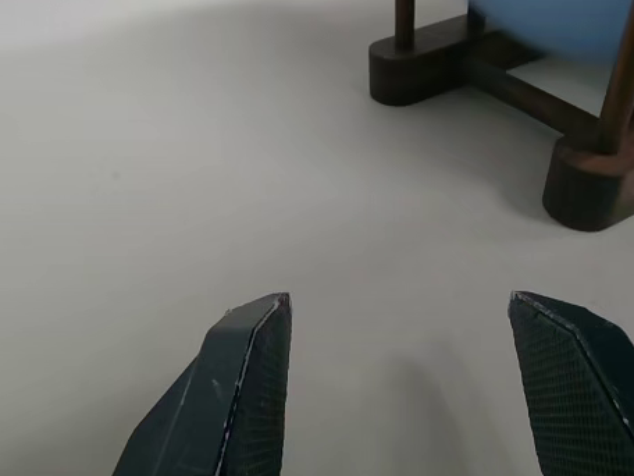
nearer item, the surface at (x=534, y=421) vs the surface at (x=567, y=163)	surface at (x=534, y=421)
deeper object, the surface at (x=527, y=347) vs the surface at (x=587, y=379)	surface at (x=527, y=347)
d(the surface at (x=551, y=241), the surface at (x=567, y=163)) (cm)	2.3
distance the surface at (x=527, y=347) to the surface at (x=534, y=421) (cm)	1.3
